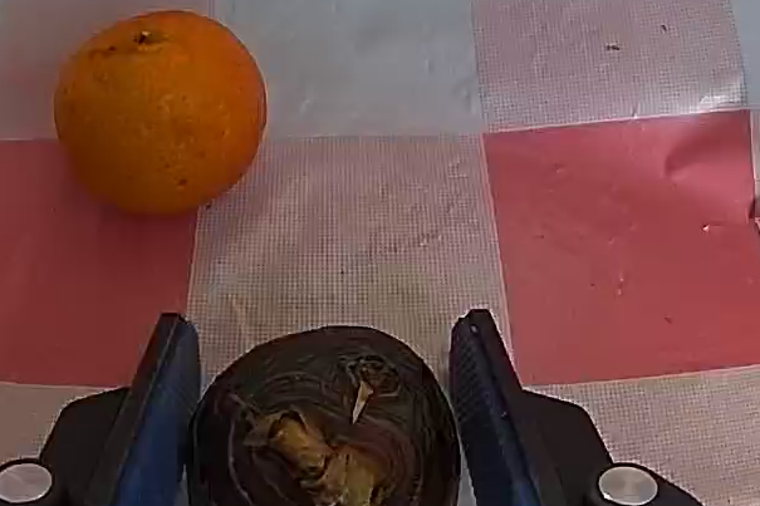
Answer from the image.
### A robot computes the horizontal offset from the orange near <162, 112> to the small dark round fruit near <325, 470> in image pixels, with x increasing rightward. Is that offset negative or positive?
positive

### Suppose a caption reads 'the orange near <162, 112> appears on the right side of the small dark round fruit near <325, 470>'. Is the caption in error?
yes

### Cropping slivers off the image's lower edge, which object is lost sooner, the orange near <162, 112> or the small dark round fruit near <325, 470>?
the small dark round fruit

